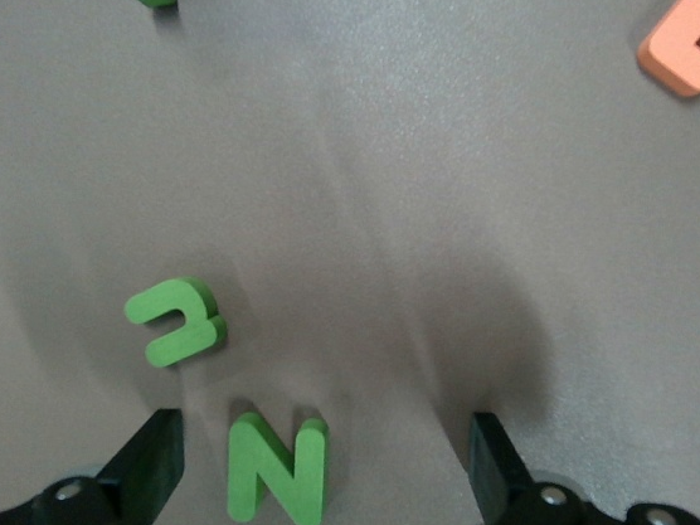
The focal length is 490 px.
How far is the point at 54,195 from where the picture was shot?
0.510ft

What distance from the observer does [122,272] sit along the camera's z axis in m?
0.16

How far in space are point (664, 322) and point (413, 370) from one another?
0.237 ft

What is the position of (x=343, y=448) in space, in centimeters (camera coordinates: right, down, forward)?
(-0.2, 5.8, 15.3)

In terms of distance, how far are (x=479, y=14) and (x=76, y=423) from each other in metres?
0.18

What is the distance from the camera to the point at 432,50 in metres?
0.14

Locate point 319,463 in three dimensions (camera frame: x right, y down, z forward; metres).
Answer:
(-0.009, 0.060, 0.147)

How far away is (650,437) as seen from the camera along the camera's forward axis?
14.0 cm

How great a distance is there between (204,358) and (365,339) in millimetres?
52

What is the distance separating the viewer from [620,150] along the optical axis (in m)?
0.13

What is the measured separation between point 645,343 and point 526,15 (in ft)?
0.32

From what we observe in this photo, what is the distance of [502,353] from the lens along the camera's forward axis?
0.14 metres

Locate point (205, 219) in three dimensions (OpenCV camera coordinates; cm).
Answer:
(-4.4, -1.3, 15.0)

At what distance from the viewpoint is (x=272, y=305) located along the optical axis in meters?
0.15

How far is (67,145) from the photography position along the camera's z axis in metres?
0.15

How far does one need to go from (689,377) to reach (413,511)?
90mm

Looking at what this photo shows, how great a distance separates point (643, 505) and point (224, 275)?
4.78 inches

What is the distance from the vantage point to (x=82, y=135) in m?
0.15
